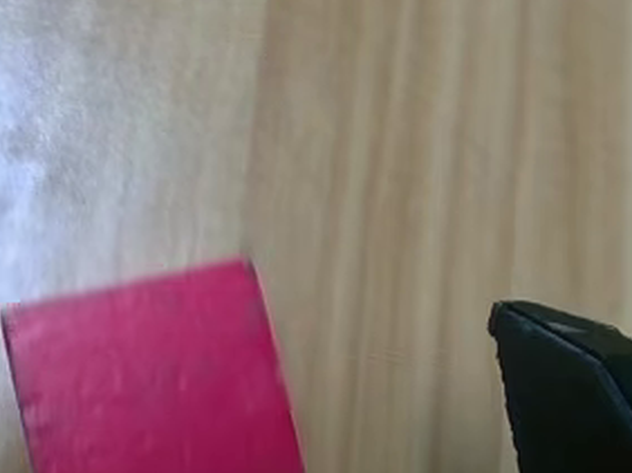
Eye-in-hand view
> What's the range from the camera to the red block at (153, 411)? Round it.
0.12 m
> the depth at pixel (34, 339)? Round it.
0.12 m
> Not the pixel distance, the real one: how far is pixel (95, 119) from the red block at (153, 411)? Round it.
0.07 m
> Tell me the distance from the camera to pixel (48, 184). Round it.
0.16 m
> Please tell me the depth of pixel (28, 406) as seen from the camera. Round it.
0.12 m
> What distance separates pixel (79, 3) from the camera? Round it.
0.17 m
